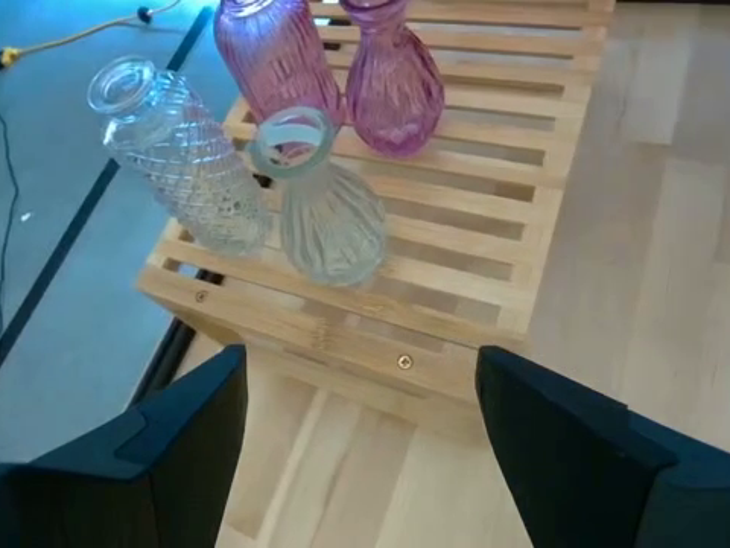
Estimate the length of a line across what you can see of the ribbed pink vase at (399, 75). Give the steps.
Actual size ~ 5.2 cm
Edge pixels: (348, 80), (438, 73)
Apparent size = sqrt((438 - 348)**2 + (80 - 73)**2) = 90 px
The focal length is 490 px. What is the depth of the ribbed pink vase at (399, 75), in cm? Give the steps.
Distance from the camera = focal length * actual size / apparent size = 490 * 5.2 / 90 = 28.3 cm
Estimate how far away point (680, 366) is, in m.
0.38
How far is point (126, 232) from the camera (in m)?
1.76
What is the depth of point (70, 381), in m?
1.55
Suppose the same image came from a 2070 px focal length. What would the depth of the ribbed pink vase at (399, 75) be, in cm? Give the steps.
Distance from the camera = focal length * actual size / apparent size = 2070 * 5.2 / 90 = 119.6 cm
